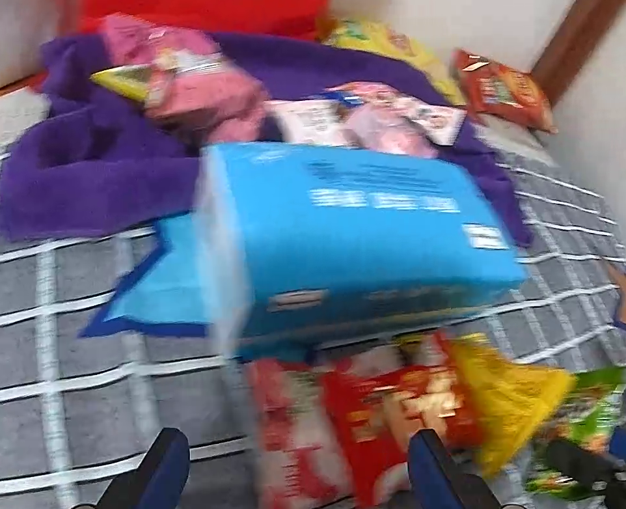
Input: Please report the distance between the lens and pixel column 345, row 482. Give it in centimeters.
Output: About 13.9 cm from the camera.
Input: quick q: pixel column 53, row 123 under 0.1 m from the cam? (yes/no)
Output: No
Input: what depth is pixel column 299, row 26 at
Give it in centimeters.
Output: 34.7 cm.
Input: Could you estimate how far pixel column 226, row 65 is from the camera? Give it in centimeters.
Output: Roughly 20.8 cm from the viewpoint.
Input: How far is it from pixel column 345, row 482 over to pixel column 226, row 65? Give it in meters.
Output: Somewhere around 0.220 m.
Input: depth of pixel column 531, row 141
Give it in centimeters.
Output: Pixel column 531, row 141 sits about 53.1 cm away.
